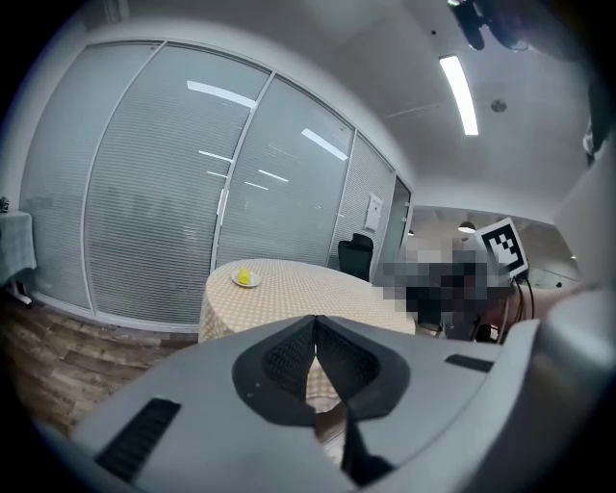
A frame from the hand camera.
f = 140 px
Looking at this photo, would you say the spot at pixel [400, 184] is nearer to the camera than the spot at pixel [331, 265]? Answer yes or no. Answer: no
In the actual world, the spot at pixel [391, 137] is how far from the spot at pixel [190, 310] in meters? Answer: Somewhere around 3.30 metres.
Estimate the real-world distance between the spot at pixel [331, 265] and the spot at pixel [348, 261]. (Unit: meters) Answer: 0.22 metres or so.
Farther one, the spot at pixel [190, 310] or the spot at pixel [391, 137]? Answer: The spot at pixel [391, 137].
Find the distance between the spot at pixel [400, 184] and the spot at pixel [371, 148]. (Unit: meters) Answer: Best guess: 1.15 metres.
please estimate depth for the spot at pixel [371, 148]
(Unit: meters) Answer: Somewhere near 1.61 metres.
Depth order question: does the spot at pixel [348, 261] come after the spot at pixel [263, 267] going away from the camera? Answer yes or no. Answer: yes
